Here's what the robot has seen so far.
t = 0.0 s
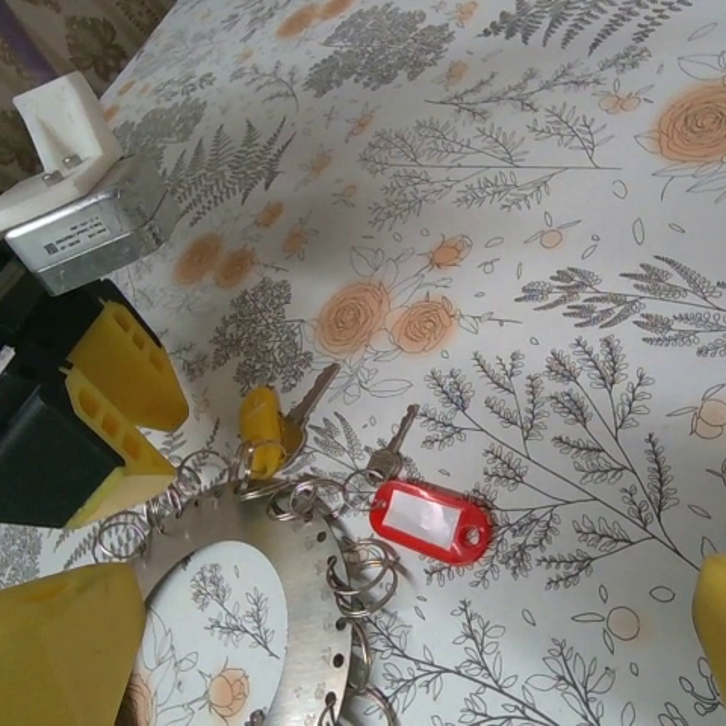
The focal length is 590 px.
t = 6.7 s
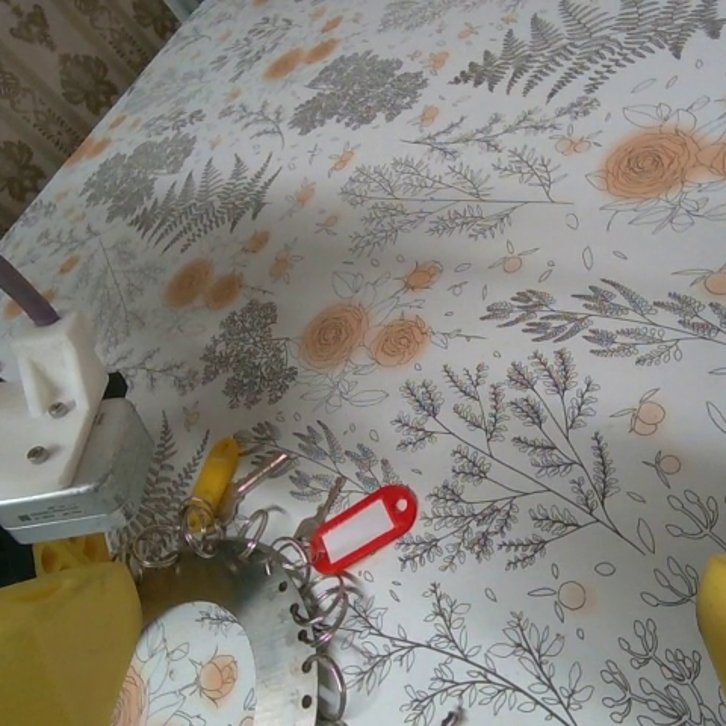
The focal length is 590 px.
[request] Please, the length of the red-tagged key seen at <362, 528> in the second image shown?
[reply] Approx. 5.1 centimetres.
